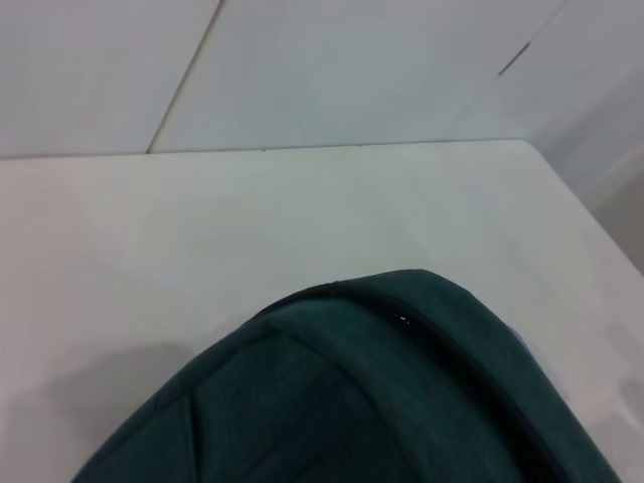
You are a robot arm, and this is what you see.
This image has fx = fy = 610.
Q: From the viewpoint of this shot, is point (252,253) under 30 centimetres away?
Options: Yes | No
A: No
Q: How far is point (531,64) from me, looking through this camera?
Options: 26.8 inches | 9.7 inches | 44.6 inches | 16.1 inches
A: 26.8 inches
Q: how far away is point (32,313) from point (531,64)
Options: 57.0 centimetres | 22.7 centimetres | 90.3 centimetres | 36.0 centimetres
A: 57.0 centimetres
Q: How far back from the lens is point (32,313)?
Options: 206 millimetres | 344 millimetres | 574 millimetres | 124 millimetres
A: 344 millimetres
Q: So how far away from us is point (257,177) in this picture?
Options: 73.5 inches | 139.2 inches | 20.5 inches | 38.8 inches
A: 20.5 inches
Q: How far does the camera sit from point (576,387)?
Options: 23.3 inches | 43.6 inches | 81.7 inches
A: 23.3 inches
